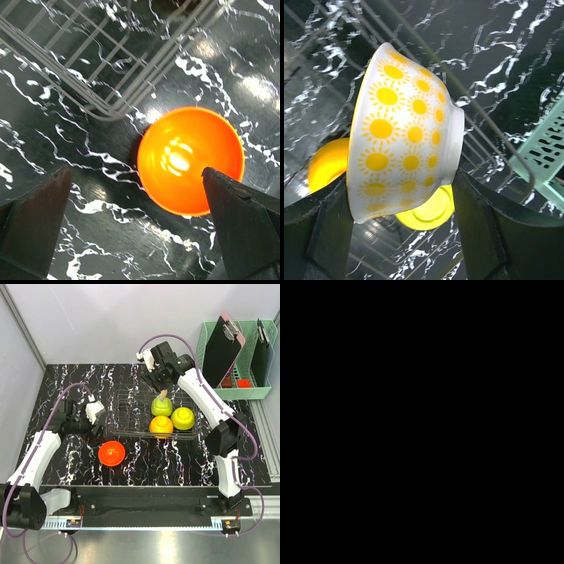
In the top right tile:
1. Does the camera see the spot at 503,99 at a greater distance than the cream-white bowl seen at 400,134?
Yep.
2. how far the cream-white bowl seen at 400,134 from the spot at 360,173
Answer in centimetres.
2.6 cm.
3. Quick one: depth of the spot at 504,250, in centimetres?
7.1 cm.
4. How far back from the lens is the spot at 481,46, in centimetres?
35.4 cm.
